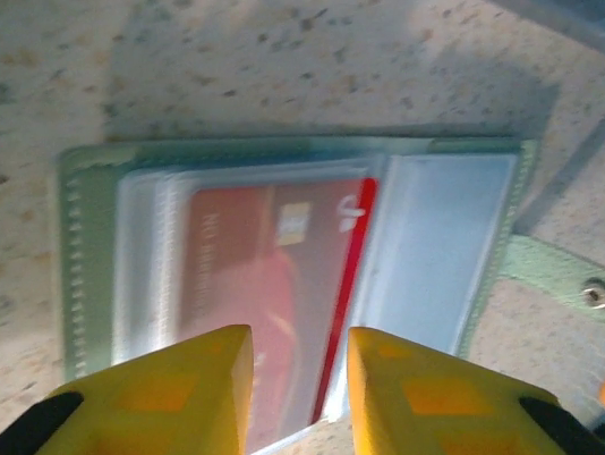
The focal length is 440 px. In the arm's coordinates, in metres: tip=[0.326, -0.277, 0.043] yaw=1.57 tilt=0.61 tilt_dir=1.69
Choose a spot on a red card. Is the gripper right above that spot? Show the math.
Red card: at (260, 269)
Where the gripper would land: (254, 301)
Offset right in the picture ≈ 0.002 m
Offset up in the picture ≈ 0.009 m
Picture right, in the arm's axes = (cos(yaw), sin(yaw)) = (cos(1.57), sin(1.57)) = (0.001, 1.000)
Picture up, in the arm's axes = (-sin(yaw), cos(yaw)) = (-1.000, 0.001)
Move = offset right × picture right + offset up × picture up = 0.002 × (0.001, 1.000) + 0.009 × (-1.000, 0.001) = (-0.009, 0.002) m
Goal = tip + move = (0.326, -0.277) + (-0.009, 0.002) = (0.317, -0.275) m
Length of the move = √((-0.009)² + 0.002²) = 0.009 m
Lined up (within 0.02 m)? 0.009 < 0.02, so yes
